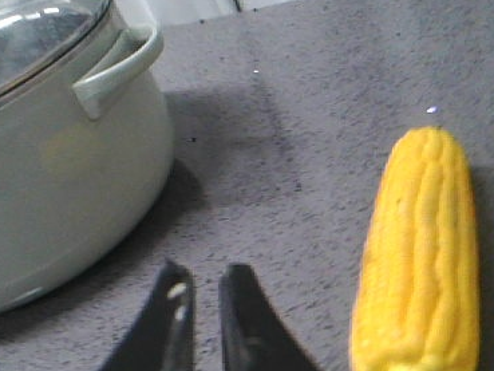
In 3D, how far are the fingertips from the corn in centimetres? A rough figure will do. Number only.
16
